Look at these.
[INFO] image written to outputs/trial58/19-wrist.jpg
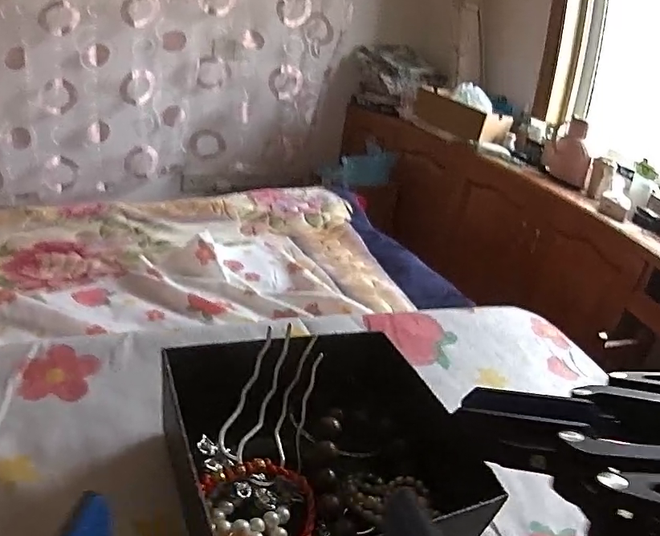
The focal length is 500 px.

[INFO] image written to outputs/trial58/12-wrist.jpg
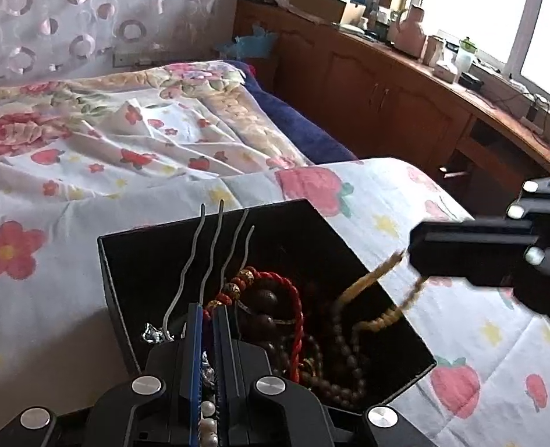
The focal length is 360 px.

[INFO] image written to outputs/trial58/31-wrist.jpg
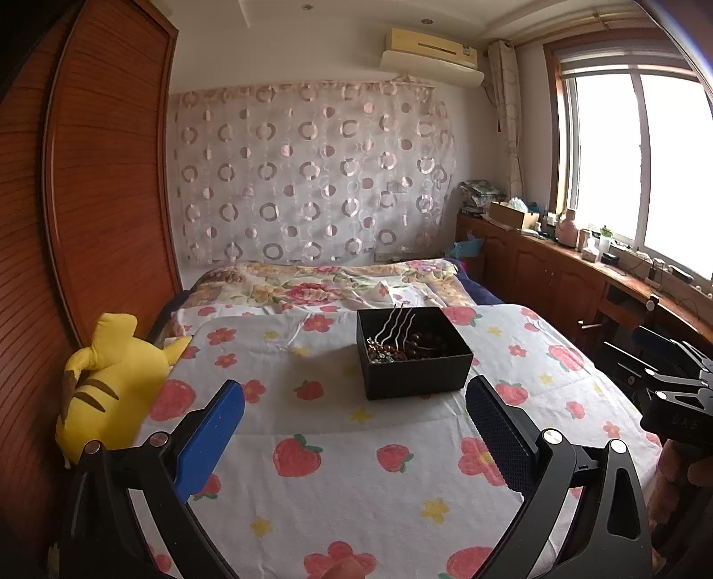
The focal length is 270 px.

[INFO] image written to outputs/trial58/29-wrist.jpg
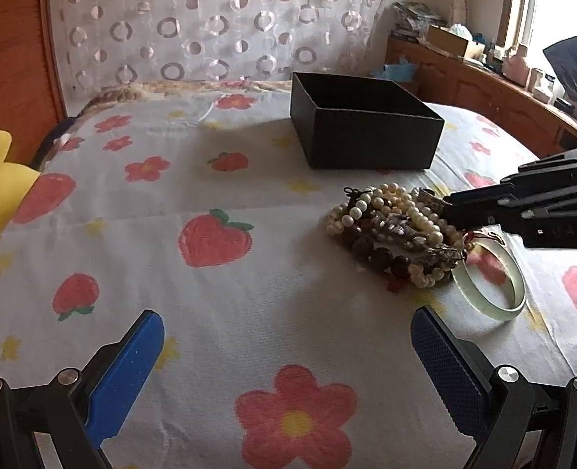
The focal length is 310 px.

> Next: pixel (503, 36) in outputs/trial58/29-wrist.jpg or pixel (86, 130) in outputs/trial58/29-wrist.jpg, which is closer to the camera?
pixel (86, 130) in outputs/trial58/29-wrist.jpg
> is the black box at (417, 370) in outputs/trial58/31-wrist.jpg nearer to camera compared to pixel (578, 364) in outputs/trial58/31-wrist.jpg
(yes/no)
Yes.
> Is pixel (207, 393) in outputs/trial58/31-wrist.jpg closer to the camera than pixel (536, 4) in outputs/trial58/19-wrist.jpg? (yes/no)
Yes.
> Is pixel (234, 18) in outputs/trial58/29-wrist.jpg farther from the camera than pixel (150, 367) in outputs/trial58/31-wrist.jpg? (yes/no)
Yes.
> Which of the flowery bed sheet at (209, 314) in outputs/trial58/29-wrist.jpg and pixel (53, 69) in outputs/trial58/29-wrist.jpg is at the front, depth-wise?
flowery bed sheet at (209, 314) in outputs/trial58/29-wrist.jpg
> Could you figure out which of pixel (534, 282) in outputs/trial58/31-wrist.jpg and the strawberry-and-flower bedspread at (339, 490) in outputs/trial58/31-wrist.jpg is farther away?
pixel (534, 282) in outputs/trial58/31-wrist.jpg
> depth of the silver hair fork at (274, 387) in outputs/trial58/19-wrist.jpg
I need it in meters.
0.244
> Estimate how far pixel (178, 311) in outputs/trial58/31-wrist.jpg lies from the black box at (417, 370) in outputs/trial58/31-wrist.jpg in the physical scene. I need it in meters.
0.984
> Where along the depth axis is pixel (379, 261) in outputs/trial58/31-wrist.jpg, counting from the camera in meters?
2.299
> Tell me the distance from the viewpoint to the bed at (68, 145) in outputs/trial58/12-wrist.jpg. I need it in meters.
0.734
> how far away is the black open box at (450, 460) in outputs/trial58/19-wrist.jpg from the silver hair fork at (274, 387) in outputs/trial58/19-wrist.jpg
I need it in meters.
0.096
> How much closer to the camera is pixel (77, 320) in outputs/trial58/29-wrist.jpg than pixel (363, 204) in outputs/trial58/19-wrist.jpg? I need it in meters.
1.406
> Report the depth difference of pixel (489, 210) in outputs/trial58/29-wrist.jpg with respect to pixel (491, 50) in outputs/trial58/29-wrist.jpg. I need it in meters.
-1.194
